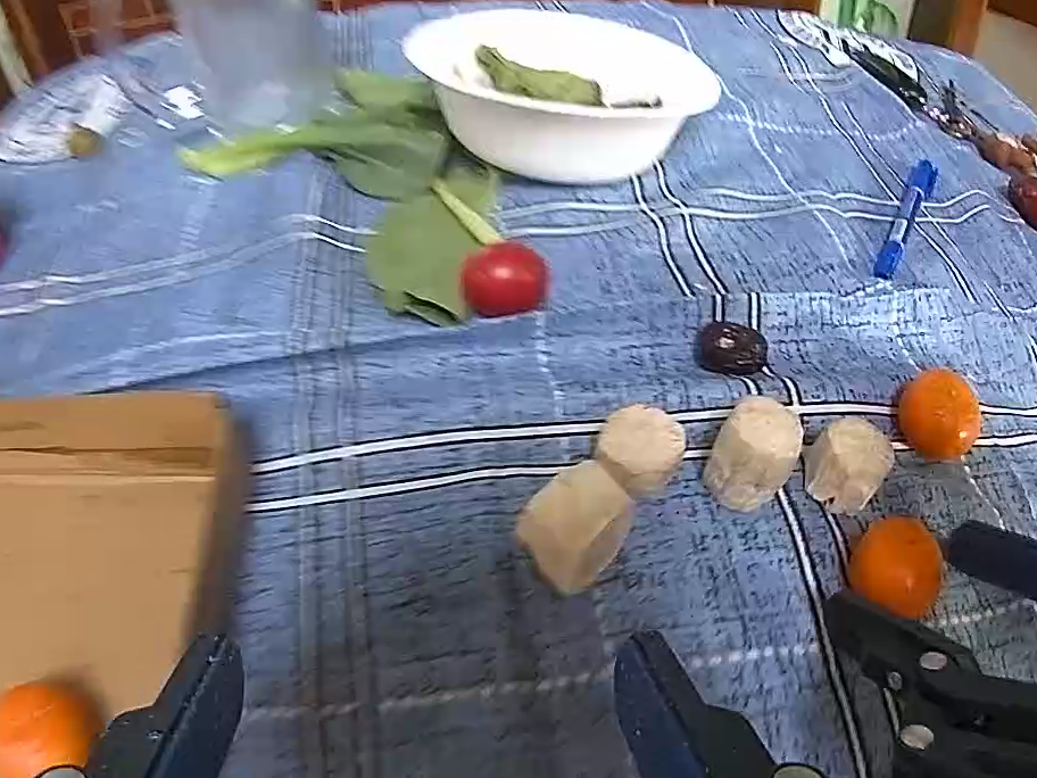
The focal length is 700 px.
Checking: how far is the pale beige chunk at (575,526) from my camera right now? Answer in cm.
18.4 cm.
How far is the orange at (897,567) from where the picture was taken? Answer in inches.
6.6 in.
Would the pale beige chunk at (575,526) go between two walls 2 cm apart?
No.
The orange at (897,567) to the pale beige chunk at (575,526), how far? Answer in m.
0.099 m.
